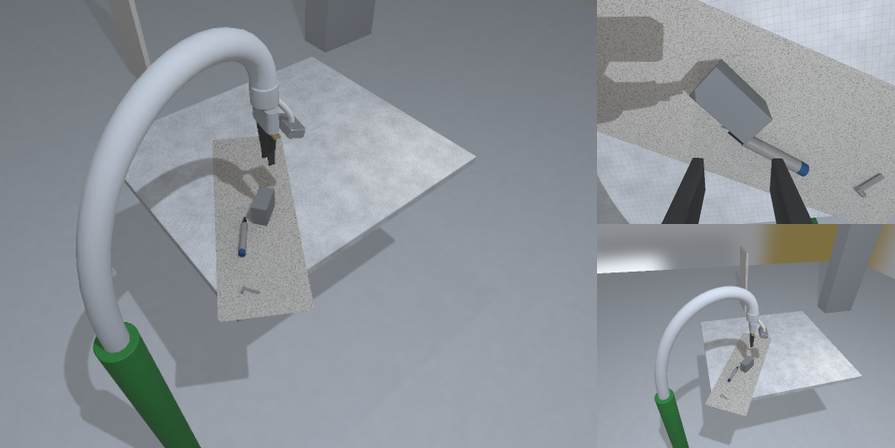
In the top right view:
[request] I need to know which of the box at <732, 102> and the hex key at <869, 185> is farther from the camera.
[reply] the hex key
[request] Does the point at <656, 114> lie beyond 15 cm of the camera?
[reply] Yep
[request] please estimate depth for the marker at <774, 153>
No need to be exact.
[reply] Its depth is about 27 cm.
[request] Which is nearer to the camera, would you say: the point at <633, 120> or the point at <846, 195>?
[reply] The point at <633, 120> is closer to the camera.
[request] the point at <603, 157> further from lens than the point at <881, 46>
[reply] Yep
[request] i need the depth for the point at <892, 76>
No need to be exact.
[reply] The camera is 25 cm from the point at <892, 76>.
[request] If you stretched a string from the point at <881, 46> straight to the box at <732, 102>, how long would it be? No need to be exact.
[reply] Roughly 19 cm.
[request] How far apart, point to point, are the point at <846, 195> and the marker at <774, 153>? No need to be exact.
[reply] ~14 cm
